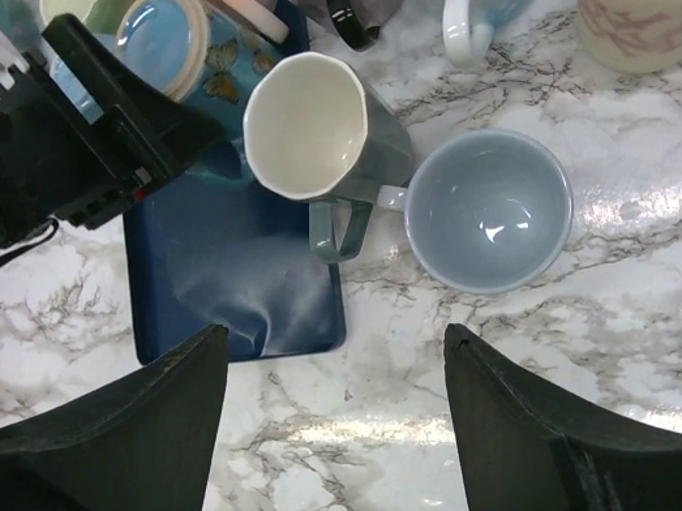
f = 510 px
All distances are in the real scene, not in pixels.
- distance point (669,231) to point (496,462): 282 mm
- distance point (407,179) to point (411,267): 65 mm
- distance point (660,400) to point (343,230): 225 mm
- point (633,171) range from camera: 317 mm
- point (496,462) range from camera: 92 mm
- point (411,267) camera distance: 380 mm
